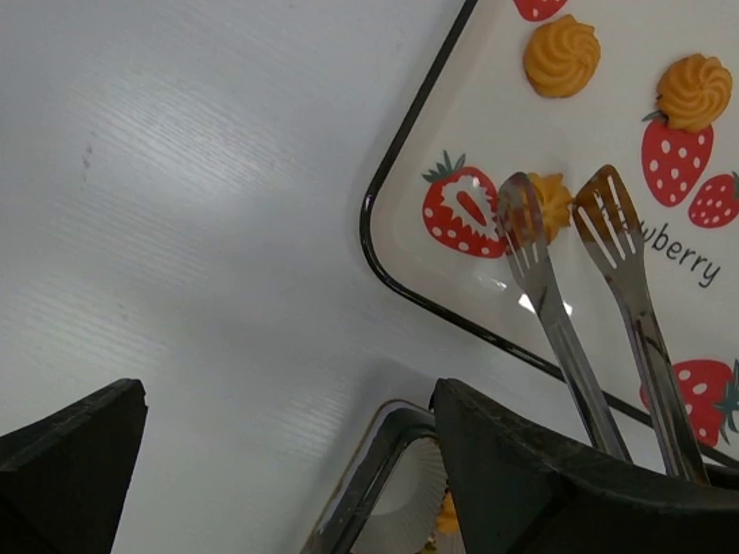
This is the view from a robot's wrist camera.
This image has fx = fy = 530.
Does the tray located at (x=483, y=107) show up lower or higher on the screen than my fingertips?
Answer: Higher
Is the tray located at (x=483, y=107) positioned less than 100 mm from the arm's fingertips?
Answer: Nope
